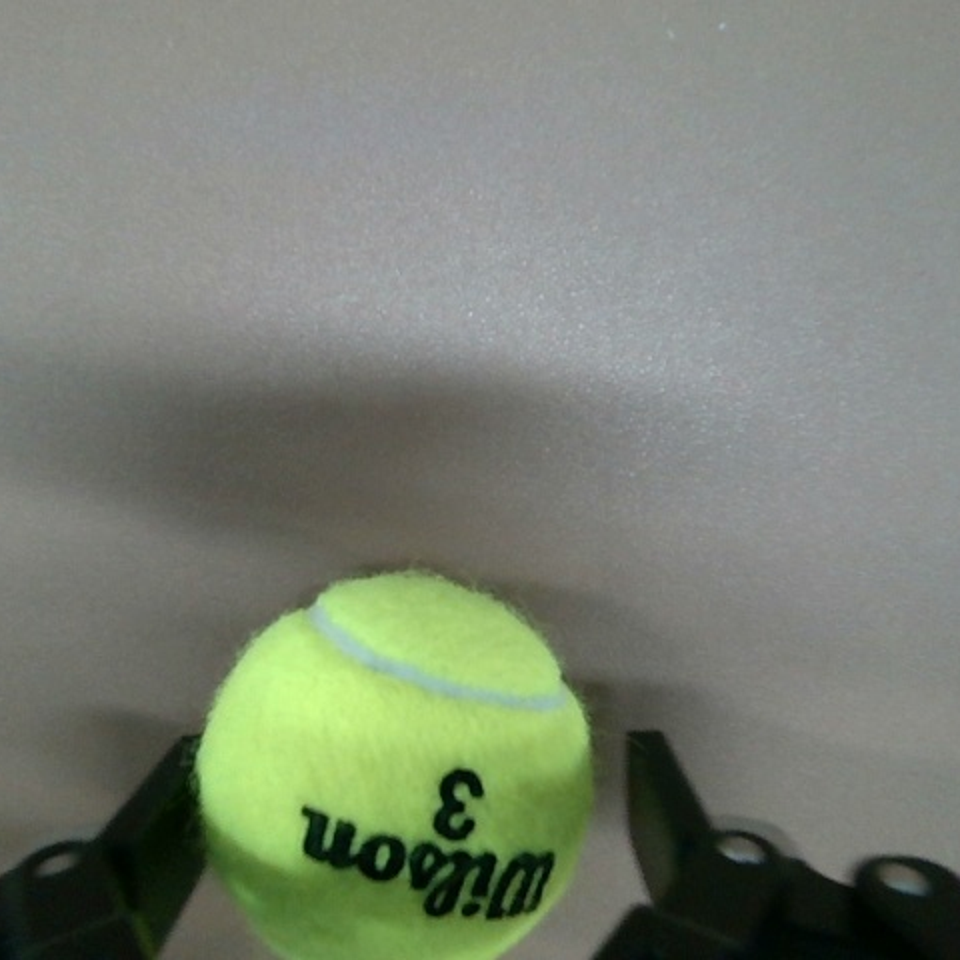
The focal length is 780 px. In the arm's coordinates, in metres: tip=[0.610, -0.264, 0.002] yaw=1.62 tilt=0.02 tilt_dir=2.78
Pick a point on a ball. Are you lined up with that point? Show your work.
Ball: at (399, 739)
Where the gripper would land: (423, 764)
Error right in the image ~ -0.001 m
Error up in the image ~ 0.029 m
Image right, in the arm's axes = (cos(yaw), sin(yaw)) = (cos(1.62), sin(1.62)) = (-0.049, 0.999)
Image up, in the arm's axes = (-sin(yaw), cos(yaw)) = (-0.999, -0.049)
Move = error right * image right + error up * image up = -0.001 * (-0.049, 0.999) + 0.029 * (-0.999, -0.049) = (-0.029, -0.002) m
New position = tip + move = (0.610, -0.264) + (-0.029, -0.002) = (0.581, -0.266) m
Length of the move = sqrt((-0.029)**2 + (-0.002)**2) = 0.029 m
Lined up (within 0.02 m)? 0.029 >= 0.02, so no
